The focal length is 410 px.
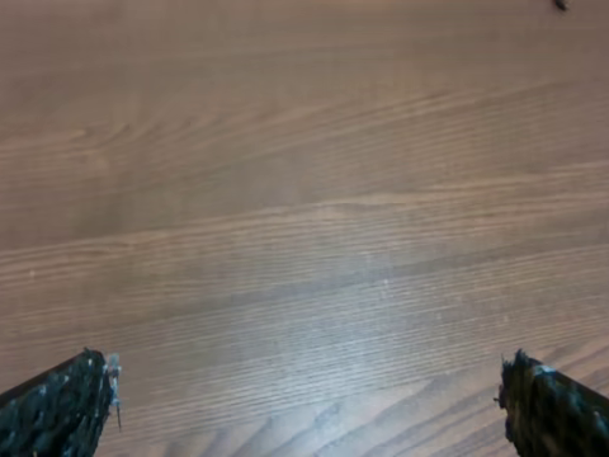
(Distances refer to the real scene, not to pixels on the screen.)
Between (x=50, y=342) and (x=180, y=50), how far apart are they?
327 millimetres

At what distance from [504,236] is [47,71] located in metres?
0.479

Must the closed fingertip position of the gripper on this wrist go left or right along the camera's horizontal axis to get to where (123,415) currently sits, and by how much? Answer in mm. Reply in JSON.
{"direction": "left", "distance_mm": 119}

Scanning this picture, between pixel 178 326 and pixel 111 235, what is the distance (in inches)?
3.88

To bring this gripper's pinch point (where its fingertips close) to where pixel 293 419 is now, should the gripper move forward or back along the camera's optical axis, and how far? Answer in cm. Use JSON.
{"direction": "forward", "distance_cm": 17.9}

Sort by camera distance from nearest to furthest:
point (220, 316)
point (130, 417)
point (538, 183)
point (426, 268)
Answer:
1. point (130, 417)
2. point (220, 316)
3. point (426, 268)
4. point (538, 183)

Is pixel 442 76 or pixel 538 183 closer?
pixel 538 183

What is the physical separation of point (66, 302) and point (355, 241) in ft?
0.744

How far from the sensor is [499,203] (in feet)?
1.235

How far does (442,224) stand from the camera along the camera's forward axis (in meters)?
0.361

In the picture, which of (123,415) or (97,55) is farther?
(97,55)

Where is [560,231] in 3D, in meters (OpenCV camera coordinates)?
(0.231, 0.003, 0.365)

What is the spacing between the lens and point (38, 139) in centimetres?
38.3

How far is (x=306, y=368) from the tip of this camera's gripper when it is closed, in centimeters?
20.7

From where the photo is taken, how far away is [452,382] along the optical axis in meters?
0.292

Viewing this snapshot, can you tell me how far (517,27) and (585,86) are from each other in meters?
0.121

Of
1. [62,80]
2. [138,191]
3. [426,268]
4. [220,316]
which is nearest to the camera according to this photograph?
[220,316]

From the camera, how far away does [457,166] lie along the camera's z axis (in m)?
0.396

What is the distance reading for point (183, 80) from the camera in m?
0.434

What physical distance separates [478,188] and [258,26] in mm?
317

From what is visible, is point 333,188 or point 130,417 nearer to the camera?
point 130,417

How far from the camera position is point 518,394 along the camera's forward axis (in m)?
0.092

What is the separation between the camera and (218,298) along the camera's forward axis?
0.314 meters

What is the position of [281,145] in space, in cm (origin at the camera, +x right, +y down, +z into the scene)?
(-2.2, -8.0, 39.7)

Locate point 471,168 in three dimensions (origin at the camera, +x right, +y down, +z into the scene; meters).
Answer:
(0.162, -0.059, 0.396)

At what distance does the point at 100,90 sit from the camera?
419 millimetres

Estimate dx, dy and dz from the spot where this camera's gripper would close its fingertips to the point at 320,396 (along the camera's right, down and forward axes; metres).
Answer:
(0.010, 0.082, 0.188)
